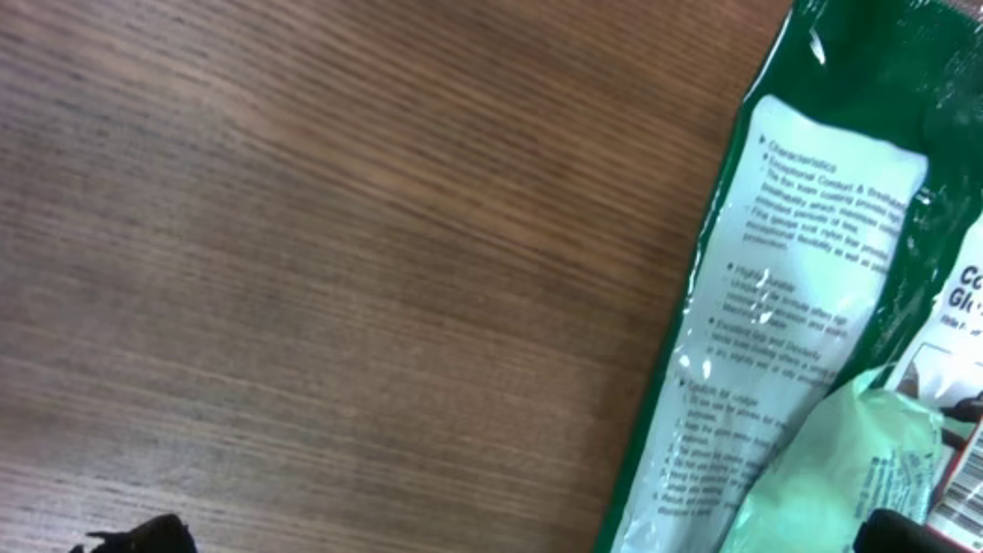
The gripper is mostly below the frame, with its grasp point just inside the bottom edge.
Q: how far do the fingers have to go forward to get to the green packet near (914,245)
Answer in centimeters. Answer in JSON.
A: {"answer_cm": 9.0}
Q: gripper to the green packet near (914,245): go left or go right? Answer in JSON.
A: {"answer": "right"}
